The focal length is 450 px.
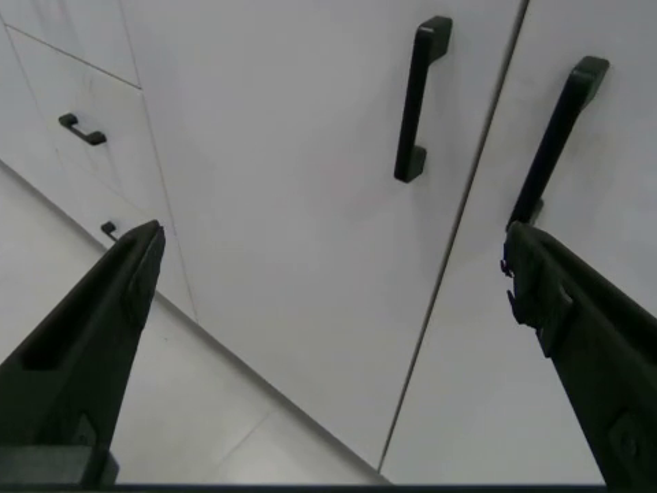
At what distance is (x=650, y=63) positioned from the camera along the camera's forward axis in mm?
204

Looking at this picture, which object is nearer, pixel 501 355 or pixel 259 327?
pixel 501 355

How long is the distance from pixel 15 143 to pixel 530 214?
109.8cm

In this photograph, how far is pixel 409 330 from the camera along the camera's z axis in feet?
1.344

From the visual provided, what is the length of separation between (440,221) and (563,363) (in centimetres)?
23.1

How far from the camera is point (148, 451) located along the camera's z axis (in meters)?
0.718

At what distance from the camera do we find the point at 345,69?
308mm

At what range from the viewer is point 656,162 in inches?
8.76

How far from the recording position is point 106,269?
0.093 meters

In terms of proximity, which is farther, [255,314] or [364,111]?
[255,314]

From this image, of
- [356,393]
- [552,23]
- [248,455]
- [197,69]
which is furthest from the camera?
[248,455]

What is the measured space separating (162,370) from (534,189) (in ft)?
2.515

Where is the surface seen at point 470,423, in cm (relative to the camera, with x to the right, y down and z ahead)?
(13.1, 16.5, 42.2)

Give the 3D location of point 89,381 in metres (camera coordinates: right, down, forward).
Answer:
(-0.042, 0.024, 0.076)

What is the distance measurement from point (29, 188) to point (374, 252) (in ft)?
3.943

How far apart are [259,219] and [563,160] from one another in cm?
30.7

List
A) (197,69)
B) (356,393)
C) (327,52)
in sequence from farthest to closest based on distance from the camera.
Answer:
(356,393) → (197,69) → (327,52)

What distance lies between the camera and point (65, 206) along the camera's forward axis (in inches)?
37.57

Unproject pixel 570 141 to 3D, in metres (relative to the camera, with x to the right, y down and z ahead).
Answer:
(0.127, -0.055, 0.242)

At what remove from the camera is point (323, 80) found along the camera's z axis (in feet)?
1.066

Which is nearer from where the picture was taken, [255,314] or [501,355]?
[501,355]

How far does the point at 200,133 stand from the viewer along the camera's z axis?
18.32 inches

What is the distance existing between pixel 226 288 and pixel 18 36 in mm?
497
